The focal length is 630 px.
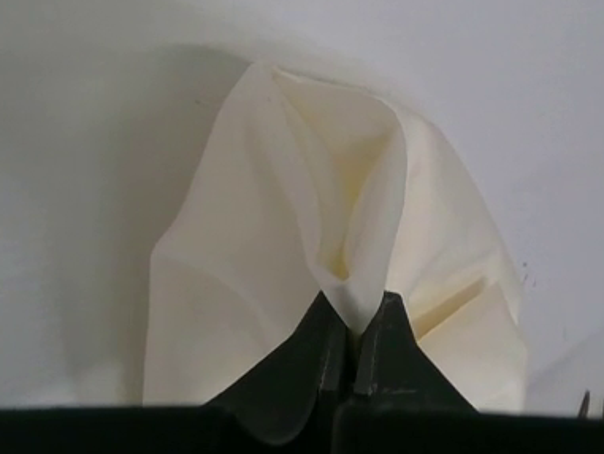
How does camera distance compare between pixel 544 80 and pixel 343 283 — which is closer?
pixel 343 283

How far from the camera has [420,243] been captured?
25.9cm

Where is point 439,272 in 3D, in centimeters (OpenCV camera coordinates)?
(6.4, 2.1, 28.6)

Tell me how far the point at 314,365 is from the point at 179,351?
134 mm

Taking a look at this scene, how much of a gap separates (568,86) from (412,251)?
232 mm

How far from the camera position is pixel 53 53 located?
200mm

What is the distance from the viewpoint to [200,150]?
0.23 m

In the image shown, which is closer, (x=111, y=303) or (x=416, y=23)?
(x=111, y=303)

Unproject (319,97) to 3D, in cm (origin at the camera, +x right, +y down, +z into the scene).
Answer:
(0.7, -4.7, 22.7)

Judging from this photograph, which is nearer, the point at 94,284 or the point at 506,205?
the point at 94,284

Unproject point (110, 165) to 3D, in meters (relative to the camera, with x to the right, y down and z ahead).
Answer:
(-0.062, -0.020, 0.214)

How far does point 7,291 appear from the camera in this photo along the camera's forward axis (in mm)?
200

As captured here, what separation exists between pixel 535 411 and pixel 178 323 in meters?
0.33

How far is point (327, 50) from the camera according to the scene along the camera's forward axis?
26.8 centimetres

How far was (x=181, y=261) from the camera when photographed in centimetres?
21.7

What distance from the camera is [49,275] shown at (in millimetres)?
207

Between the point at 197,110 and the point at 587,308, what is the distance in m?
0.38

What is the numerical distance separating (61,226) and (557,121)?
32.5cm

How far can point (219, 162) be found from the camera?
0.723 feet

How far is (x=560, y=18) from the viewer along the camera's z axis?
15.25 inches

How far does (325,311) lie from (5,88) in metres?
0.13

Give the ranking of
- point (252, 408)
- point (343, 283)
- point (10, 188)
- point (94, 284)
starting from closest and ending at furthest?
1. point (252, 408)
2. point (343, 283)
3. point (10, 188)
4. point (94, 284)

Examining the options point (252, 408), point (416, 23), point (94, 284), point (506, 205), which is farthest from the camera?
point (506, 205)
